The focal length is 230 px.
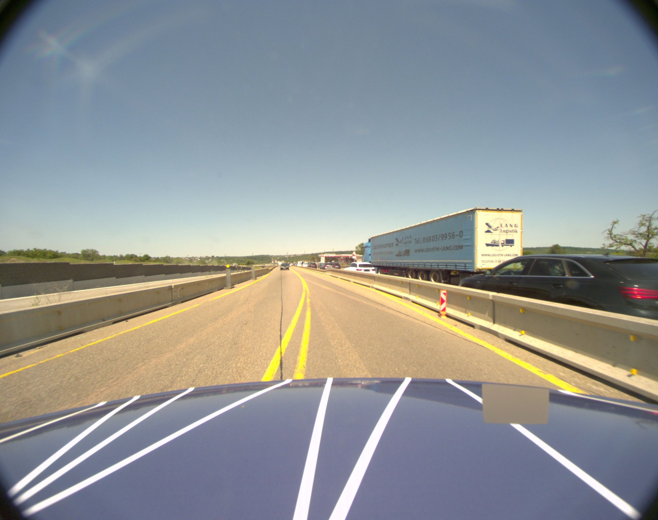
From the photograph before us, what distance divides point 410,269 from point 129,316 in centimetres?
1512

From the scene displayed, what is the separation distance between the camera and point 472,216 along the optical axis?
35.4 ft

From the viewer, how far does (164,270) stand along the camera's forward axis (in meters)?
68.5

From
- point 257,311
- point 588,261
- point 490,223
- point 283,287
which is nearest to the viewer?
point 588,261

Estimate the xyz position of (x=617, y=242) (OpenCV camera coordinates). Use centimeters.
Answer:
(4371, -305, 3517)

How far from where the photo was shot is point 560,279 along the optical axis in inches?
169

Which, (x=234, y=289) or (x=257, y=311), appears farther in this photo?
(x=234, y=289)

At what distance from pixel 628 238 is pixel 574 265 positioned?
50520mm

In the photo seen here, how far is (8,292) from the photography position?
2988 centimetres

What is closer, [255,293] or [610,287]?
[610,287]

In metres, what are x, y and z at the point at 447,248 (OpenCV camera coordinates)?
(6.33, -0.78, 12.50)

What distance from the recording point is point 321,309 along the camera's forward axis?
7.79 m

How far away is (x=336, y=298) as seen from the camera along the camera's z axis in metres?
9.83

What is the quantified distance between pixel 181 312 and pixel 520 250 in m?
14.3

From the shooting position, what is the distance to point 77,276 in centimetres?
4008

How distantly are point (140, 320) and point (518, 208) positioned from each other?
15.4 m

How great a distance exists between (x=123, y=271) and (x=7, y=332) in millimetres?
61872

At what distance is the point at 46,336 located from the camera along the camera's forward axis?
490cm

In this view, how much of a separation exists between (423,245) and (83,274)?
5691cm

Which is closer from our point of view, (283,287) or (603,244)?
(283,287)

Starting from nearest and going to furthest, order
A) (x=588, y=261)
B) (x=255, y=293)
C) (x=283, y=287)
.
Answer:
1. (x=588, y=261)
2. (x=255, y=293)
3. (x=283, y=287)

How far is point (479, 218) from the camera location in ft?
33.9

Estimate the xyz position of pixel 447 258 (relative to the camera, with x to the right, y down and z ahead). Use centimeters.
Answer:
(634, -20, 1252)
